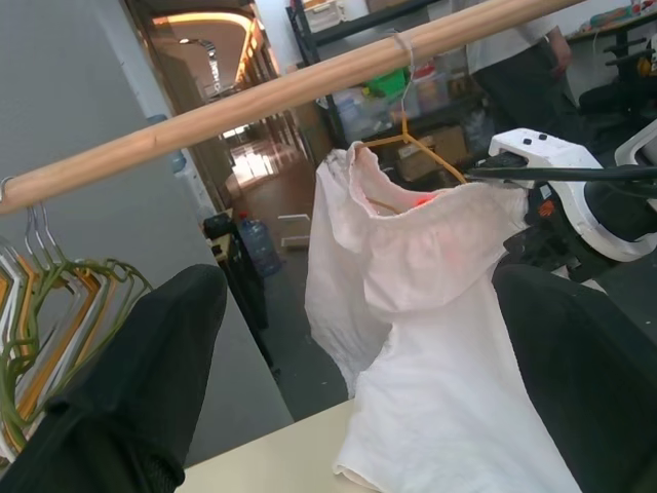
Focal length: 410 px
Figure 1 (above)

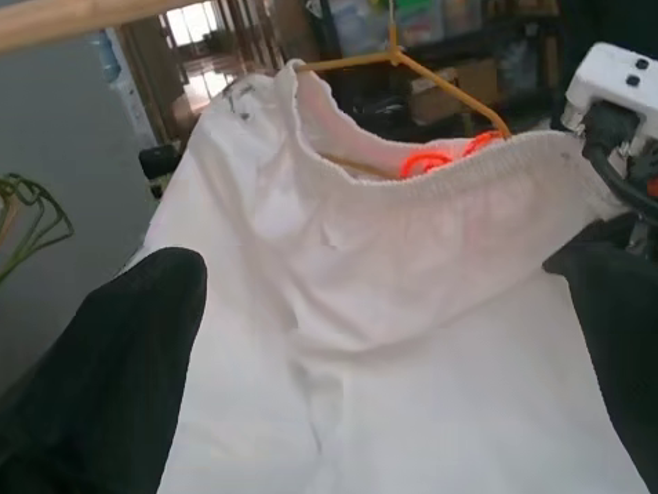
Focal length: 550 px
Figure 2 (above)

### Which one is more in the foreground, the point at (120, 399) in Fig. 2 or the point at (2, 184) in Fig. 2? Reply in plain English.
Of the two, the point at (120, 399) in Fig. 2 and the point at (2, 184) in Fig. 2, the one nearest the camera is the point at (120, 399) in Fig. 2.

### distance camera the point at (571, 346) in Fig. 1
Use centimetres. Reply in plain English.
The point at (571, 346) in Fig. 1 sits 7.3 centimeters from the camera.

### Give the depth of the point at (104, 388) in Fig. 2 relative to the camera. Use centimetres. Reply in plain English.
The distance from the camera to the point at (104, 388) in Fig. 2 is 6.6 centimeters.

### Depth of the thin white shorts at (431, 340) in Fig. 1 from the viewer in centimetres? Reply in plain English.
In camera coordinates, the thin white shorts at (431, 340) in Fig. 1 has a depth of 38.7 centimeters.

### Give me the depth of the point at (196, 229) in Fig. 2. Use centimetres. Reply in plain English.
The distance from the camera to the point at (196, 229) in Fig. 2 is 34.3 centimeters.

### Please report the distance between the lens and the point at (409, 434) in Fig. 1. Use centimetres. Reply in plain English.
The point at (409, 434) in Fig. 1 has a depth from the camera of 33.4 centimeters.

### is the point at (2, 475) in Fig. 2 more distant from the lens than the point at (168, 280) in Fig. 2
no

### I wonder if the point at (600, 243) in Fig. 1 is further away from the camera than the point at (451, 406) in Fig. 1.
no

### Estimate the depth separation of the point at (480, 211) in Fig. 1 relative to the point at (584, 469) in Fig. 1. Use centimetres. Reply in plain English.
From the camera, the point at (480, 211) in Fig. 1 is more distant than the point at (584, 469) in Fig. 1 by 26.4 centimeters.

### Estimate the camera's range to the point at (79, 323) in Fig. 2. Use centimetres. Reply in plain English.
Relative to the camera, the point at (79, 323) in Fig. 2 sits at a depth of 7.3 centimeters.

